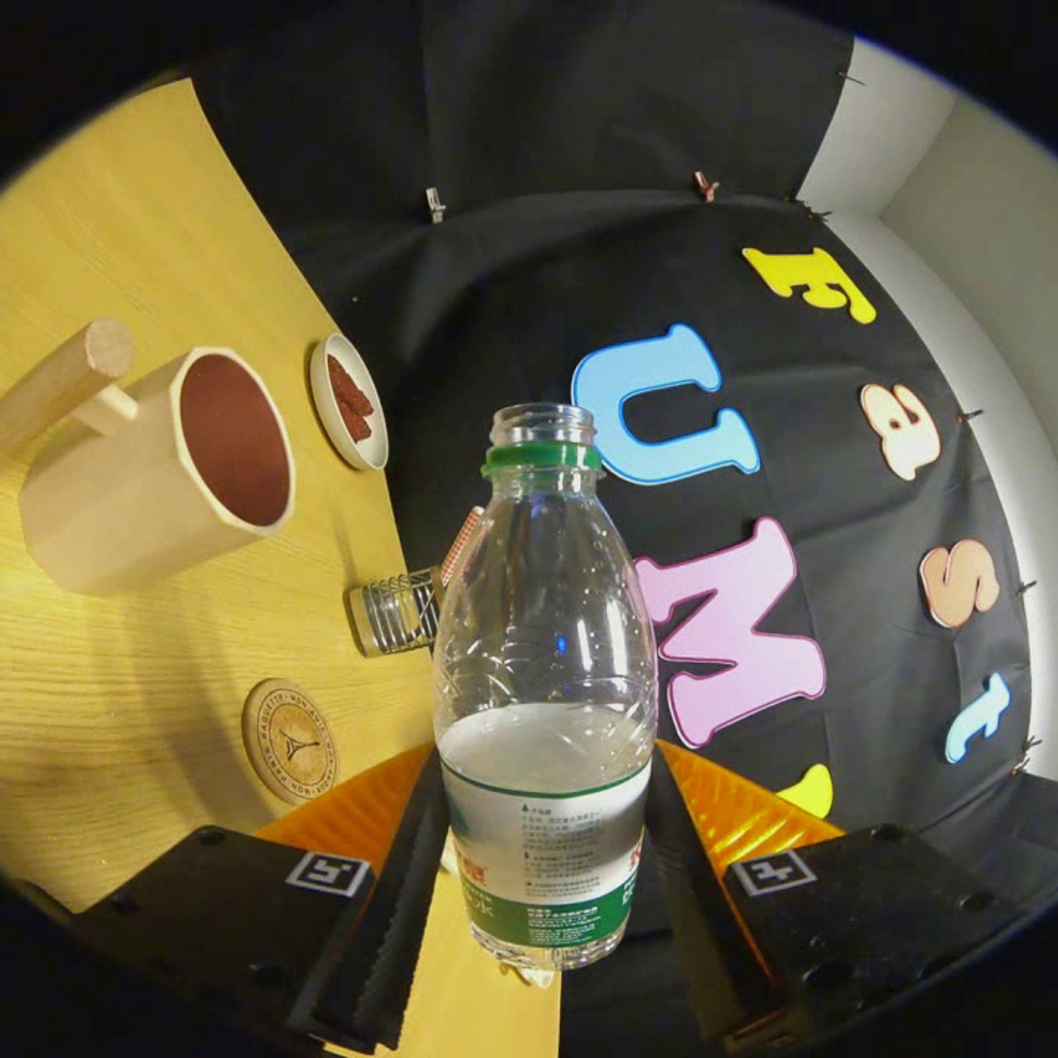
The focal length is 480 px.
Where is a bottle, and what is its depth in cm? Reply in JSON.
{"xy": [544, 629], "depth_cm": 10.2}
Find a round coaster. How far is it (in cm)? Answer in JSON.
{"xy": [282, 722], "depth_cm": 25.5}
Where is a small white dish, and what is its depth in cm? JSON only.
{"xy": [360, 460], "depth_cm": 57.9}
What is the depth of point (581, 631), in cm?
10.3
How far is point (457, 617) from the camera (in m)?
0.11
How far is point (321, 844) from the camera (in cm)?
7.4
